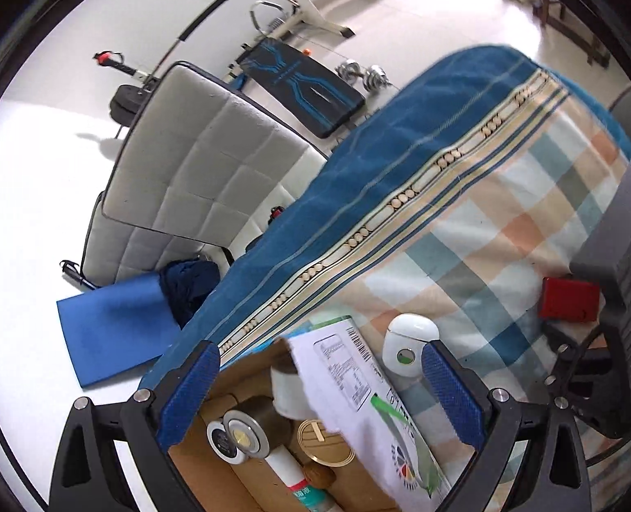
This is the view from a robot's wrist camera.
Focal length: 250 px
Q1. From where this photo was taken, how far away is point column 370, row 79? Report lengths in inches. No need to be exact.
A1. 33

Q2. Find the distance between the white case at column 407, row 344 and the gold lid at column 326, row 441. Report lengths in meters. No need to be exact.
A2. 0.12

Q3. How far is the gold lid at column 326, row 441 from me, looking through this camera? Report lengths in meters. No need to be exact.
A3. 0.18

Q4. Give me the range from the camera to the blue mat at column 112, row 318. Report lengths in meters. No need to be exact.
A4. 0.59

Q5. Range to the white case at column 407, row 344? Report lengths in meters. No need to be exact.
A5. 0.17

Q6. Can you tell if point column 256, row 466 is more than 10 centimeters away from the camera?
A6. Yes.

